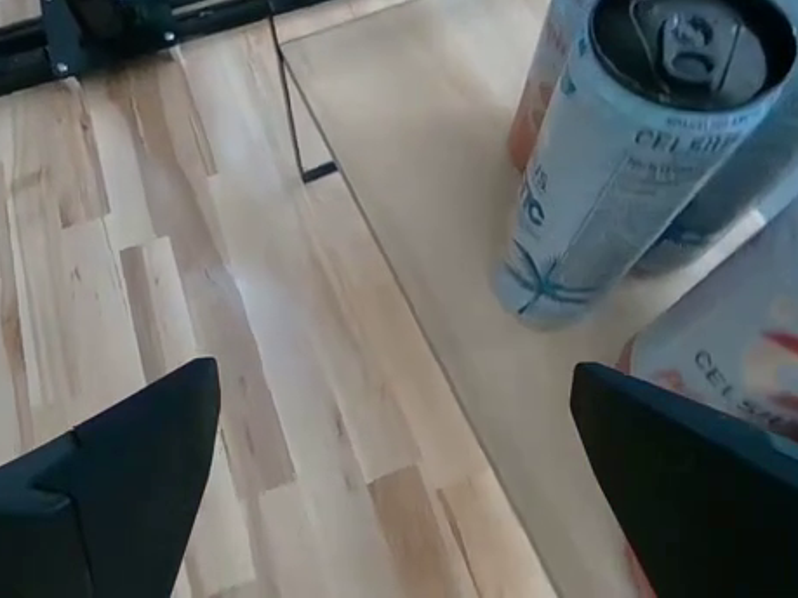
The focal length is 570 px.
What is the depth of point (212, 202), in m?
0.50
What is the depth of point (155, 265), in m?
0.48
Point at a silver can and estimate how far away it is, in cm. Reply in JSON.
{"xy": [680, 59], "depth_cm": 15.2}
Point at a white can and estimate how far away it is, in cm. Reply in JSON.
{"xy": [776, 345], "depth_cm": 14.5}
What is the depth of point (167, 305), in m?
0.46
